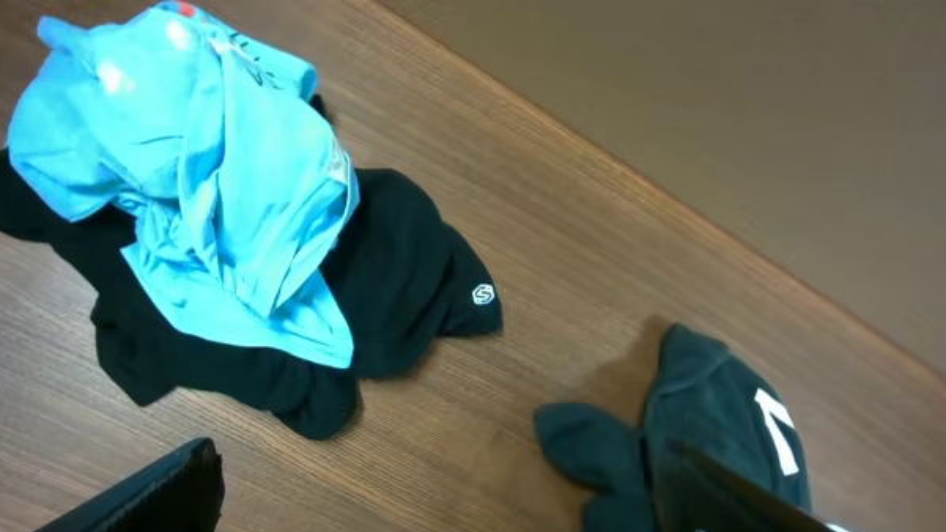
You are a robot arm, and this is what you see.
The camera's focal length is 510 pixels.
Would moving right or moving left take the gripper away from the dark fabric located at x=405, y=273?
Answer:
right
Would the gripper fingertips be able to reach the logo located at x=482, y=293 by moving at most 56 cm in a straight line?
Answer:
yes
